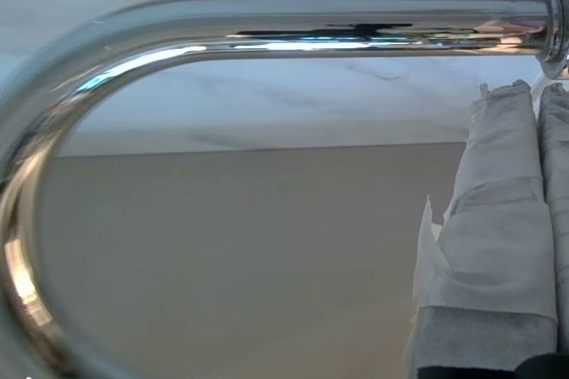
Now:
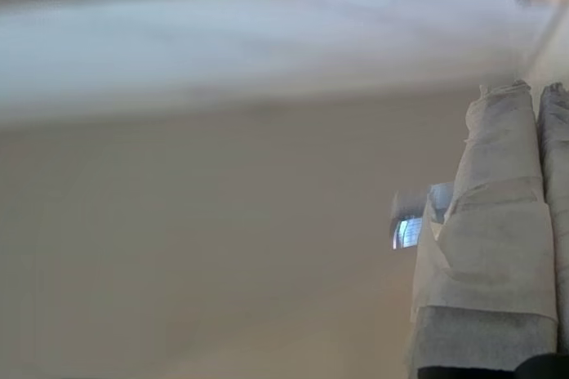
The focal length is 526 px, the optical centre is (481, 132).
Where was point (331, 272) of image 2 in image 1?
[313, 307]
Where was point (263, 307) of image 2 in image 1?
[245, 340]
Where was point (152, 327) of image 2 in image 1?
[132, 357]
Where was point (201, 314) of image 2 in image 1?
[183, 346]
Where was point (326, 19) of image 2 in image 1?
[350, 78]
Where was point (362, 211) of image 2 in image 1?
[346, 251]
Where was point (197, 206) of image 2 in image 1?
[189, 240]
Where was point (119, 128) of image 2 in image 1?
[119, 163]
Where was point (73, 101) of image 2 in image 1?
[86, 135]
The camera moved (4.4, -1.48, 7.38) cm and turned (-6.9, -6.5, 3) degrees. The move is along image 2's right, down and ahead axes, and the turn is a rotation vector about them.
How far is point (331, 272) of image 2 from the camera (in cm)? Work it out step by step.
In image 1: (313, 307)
Lens distortion: small
Without the rotation = (313, 307) rotated by (6.9, 6.5, -3) degrees = (388, 242)
Parallax in x = 388 − 331 = 57 px
Pixels from centre = 388 − 481 = -93 px
Depth = (focal length × move right − pixels from centre × move ahead) ÷ parallax = (526 × 4.4 − (-93) × 7.38) ÷ 57 = (2314.4 − (-686.34)) ÷ 57 = 3000.74 ÷ 57 = 52.6 cm
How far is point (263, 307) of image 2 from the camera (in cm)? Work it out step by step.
In image 1: (245, 340)
Lens distortion: small
Without the rotation = (245, 340) rotated by (6.9, 6.5, -3) degrees = (330, 272)
Parallax in x = 330 − 263 = 67 px
Pixels from centre = 330 − 481 = -151 px
Depth = (focal length × move right − pixels from centre × move ahead) ÷ parallax = (526 × 4.4 − (-151) × 7.38) ÷ 67 = (2314.4 − (-1114.38)) ÷ 67 = 3428.78 ÷ 67 = 51.2 cm
